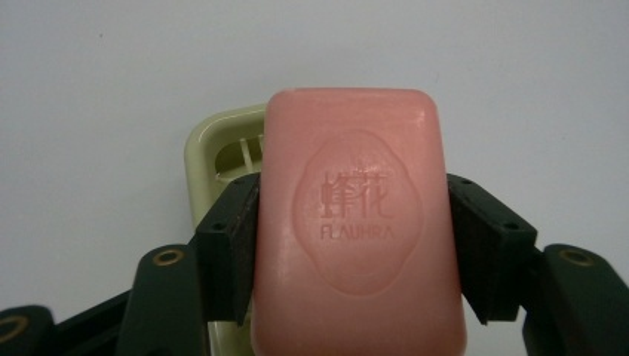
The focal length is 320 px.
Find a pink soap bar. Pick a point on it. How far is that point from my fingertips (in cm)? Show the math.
Where the fingertips would meet: pixel (342, 199), depth ~ 11.4 cm
Pink soap bar: pixel (356, 289), depth ~ 7.4 cm
Forward = object depth - fingertip depth = 7.4 - 11.4 = -4.0 cm
Right of the fingertips ~ 0.0 cm
Down from the fingertips ~ 1.8 cm
Total distance = sqrt(forward**2 + right**2 + down**2) = sqrt((-4.0)**2 + 0.0**2 + 1.8**2) = 4.4 cm
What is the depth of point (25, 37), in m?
0.197
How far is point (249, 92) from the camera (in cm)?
18.8
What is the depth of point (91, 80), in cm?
18.6
